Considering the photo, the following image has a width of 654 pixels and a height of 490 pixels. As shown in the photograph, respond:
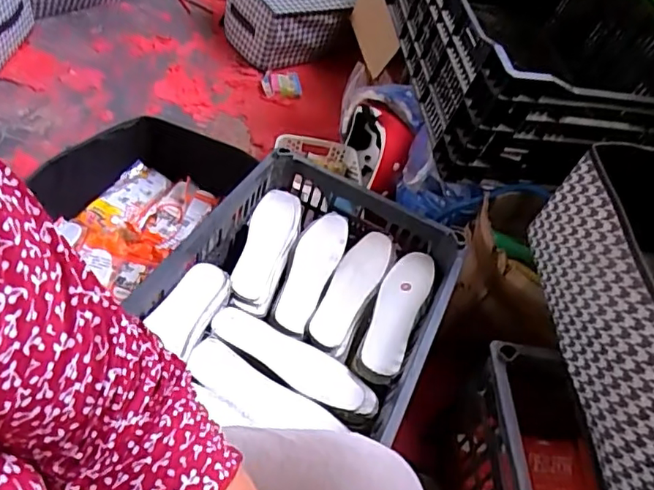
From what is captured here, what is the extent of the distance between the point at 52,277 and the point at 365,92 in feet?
3.505

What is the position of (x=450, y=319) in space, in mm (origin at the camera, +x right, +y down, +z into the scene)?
(203, 122, 956)

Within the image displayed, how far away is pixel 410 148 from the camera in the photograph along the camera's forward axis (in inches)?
42.76

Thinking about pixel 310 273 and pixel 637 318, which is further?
pixel 310 273

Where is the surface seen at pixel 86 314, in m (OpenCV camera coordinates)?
(-0.121, 0.035, 0.271)

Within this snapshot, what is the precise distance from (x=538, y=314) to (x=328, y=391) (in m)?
0.335

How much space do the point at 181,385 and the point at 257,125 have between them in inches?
45.76

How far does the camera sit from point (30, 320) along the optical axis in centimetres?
23.0

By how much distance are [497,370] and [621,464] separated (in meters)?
0.159

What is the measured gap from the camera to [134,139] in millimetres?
1061

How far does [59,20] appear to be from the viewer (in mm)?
1628

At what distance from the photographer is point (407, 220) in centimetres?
88.9

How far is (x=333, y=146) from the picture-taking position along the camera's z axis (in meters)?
1.263

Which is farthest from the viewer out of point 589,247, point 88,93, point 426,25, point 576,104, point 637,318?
point 88,93

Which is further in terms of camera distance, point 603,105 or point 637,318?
point 603,105

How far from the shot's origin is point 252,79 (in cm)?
156.2

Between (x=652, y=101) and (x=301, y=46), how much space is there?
102.2 centimetres

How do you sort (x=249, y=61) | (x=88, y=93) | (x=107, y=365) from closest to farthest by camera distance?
(x=107, y=365) < (x=88, y=93) < (x=249, y=61)

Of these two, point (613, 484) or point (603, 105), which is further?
point (603, 105)

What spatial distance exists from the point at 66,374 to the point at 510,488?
57.8 centimetres

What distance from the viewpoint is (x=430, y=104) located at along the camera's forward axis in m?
1.017

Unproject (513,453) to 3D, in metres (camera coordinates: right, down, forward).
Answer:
(0.216, 0.242, 0.689)

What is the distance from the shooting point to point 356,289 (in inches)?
33.90
